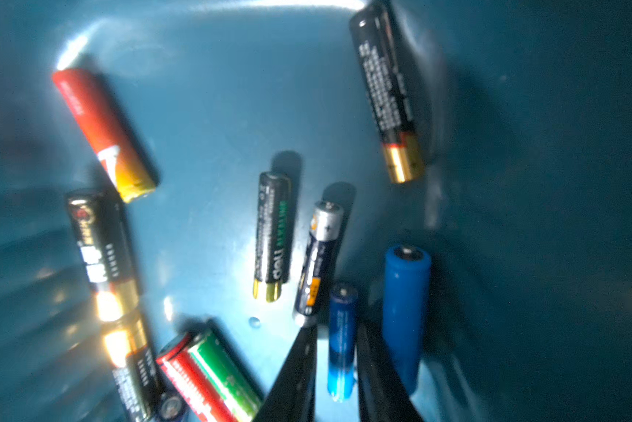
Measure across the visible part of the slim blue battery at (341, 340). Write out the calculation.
Real size ≈ 4.3 cm
Edge pixels: (339, 401), (344, 282)
Size in the image = √((344 − 339)² + (401 − 282)²) = 119 px
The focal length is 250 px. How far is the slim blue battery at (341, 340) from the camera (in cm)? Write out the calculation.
Distance = focal length × real size / size in the image = 250 × 4.3 / 119 = 9.0 cm
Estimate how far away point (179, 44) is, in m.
0.076
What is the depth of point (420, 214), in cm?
8.0
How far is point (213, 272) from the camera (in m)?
0.097
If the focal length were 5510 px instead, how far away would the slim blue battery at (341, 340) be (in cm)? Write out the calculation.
Distance = focal length × real size / size in the image = 5510 × 4.3 / 119 = 199.1 cm
